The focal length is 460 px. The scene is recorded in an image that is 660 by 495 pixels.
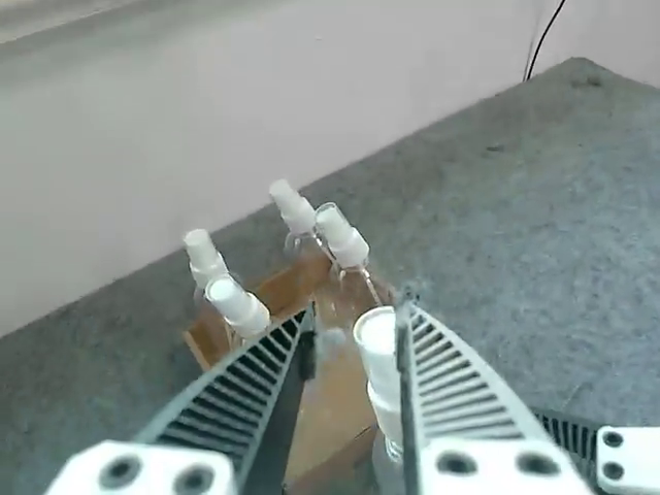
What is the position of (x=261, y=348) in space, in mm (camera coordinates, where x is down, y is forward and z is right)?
(24, 112, -16)

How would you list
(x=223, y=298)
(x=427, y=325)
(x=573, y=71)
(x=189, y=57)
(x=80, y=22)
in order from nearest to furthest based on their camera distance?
(x=427, y=325)
(x=223, y=298)
(x=80, y=22)
(x=189, y=57)
(x=573, y=71)

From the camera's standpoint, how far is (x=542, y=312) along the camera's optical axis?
382 millimetres

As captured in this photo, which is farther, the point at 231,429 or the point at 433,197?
the point at 433,197

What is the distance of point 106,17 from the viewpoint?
36.3 centimetres

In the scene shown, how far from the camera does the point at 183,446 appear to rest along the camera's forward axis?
83mm

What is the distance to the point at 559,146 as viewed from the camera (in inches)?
21.20

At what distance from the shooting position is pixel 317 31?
0.464 m

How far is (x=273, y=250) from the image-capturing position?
1.566 feet

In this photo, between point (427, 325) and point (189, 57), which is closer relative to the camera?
point (427, 325)

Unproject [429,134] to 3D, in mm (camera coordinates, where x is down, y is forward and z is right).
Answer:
(-143, 595, 127)

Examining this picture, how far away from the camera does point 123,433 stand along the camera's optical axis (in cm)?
35.6

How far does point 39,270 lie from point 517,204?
467mm

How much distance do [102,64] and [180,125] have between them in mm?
81

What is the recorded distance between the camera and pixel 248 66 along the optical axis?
17.44 inches

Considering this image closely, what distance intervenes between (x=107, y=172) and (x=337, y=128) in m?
0.247

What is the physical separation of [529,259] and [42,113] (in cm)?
43.0

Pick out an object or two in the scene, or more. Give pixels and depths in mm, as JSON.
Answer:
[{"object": "pale wall", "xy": [258, 94], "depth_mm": 462}, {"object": "box", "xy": [293, 295], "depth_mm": 420}]
